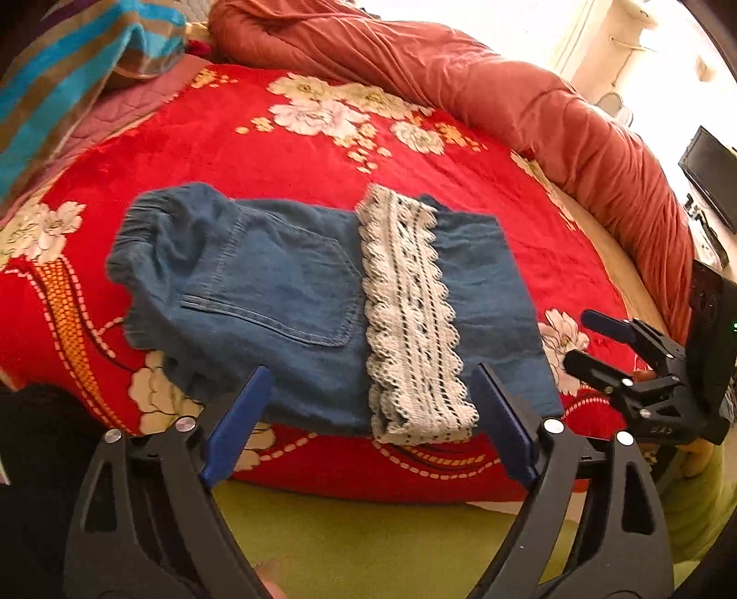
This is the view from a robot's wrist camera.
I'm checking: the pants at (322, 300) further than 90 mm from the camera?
Yes.
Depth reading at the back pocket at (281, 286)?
Depth: 173 mm.
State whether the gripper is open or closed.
Open
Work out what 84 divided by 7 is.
84 divided by 7 is 12.
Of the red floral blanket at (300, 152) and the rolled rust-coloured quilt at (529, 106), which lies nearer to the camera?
The red floral blanket is closest.
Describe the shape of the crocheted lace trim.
A long strip with scalloped edges
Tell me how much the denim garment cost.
Can't tell from the photo
